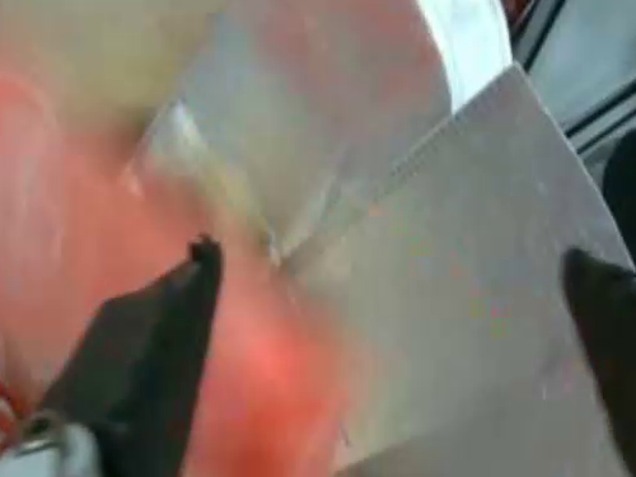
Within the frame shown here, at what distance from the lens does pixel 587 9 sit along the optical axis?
2.304 metres

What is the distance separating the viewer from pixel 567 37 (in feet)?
7.763

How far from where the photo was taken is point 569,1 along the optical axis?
233.5cm

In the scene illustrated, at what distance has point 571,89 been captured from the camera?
94.31 inches

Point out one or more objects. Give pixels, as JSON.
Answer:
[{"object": "tall red cup", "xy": [120, 261]}]
